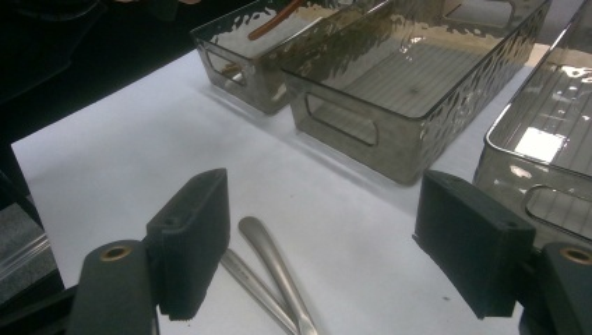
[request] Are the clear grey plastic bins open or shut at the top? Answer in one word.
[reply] Open
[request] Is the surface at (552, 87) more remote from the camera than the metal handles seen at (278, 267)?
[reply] Yes
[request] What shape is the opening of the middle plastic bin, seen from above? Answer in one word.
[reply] Rectangular
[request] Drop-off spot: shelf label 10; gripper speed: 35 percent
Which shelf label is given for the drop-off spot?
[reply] The drop-off spot is shelf label 10.
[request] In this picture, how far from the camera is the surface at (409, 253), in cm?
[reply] 22.6 centimeters.
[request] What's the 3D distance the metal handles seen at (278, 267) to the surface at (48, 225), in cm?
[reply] ~26.1 centimeters
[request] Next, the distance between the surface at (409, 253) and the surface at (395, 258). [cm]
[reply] approx 1.1 centimeters
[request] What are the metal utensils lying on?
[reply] The metal utensils are lying on a white tabletop.
